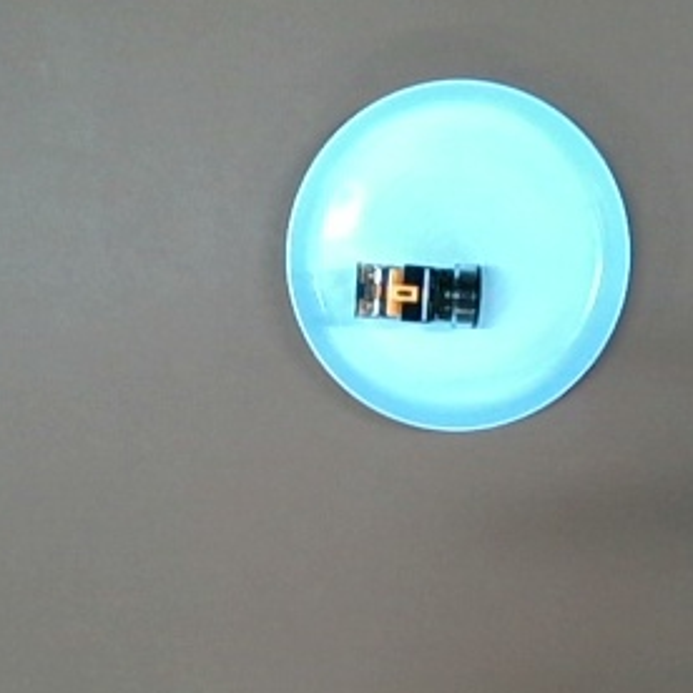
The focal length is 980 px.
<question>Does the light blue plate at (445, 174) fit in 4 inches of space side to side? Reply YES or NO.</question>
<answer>NO</answer>
